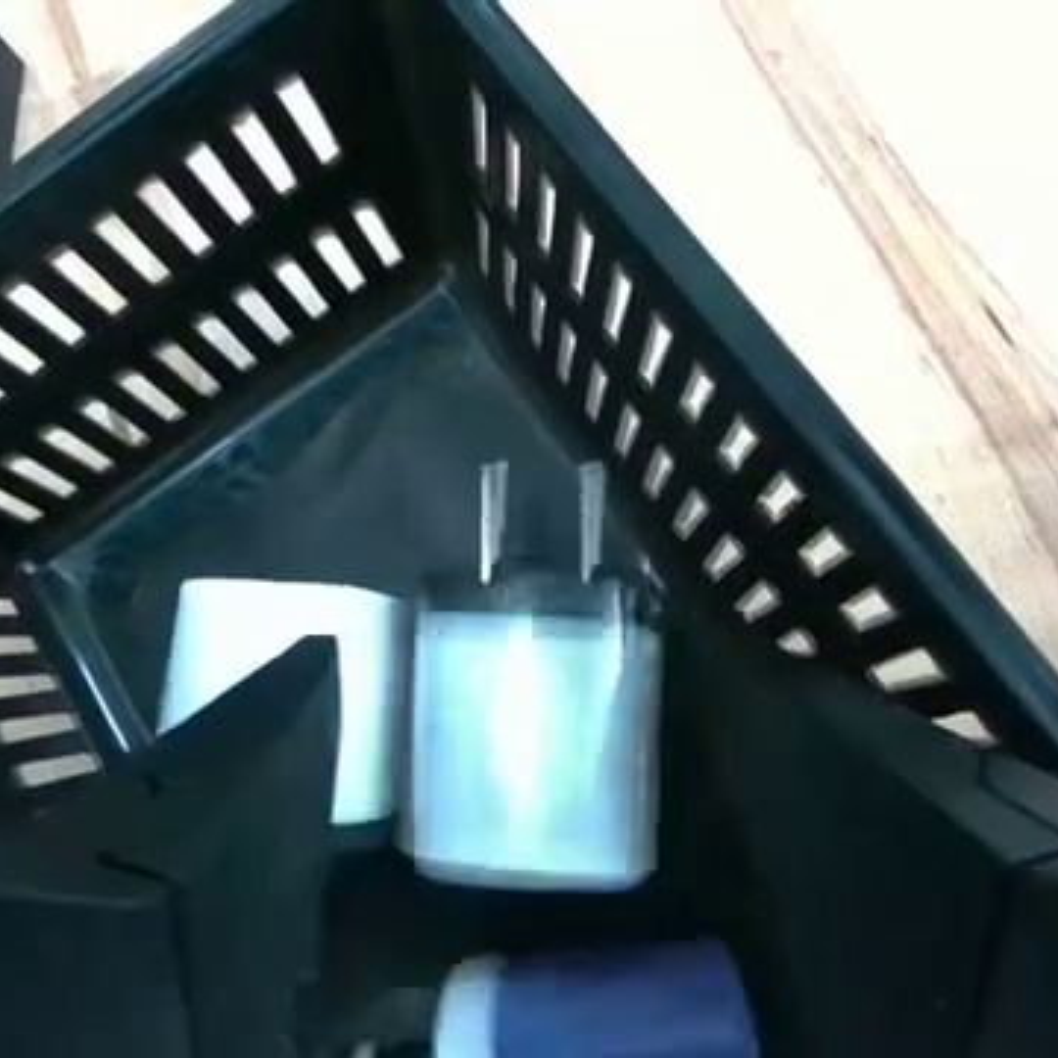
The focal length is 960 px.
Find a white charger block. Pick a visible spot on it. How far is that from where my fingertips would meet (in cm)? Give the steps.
Where the fingertips would meet: pixel (552, 692), depth: about 10.9 cm
White charger block: pixel (530, 818), depth: about 10.5 cm
Ahead = object depth - fingertip depth = 10.5 - 10.9 = -0.4 cm
Right of the fingertips: about -0.3 cm
Down from the fingertips: about 1.3 cm
Total distance = sqrt(ahead^2 + right^2 + down^2) = sqrt((-0.4)^2 + (-0.3)^2 + 1.3^2) = 1.4 cm
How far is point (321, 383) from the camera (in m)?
0.152
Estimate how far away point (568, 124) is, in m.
0.096
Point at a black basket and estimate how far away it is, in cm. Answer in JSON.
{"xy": [27, 439], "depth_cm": 13.4}
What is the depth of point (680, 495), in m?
0.122
